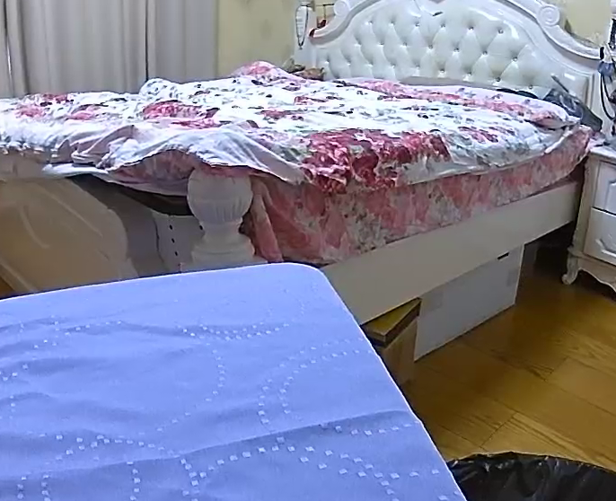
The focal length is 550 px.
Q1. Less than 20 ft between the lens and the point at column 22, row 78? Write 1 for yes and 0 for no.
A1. 1

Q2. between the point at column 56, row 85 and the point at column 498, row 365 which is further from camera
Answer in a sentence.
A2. From the camera's viewpoint, the farther of the point at column 56, row 85 and the point at column 498, row 365 is the point at column 56, row 85.

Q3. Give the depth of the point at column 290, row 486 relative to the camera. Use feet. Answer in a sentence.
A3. Measured from the camera, the point at column 290, row 486 is 0.8 ft away.

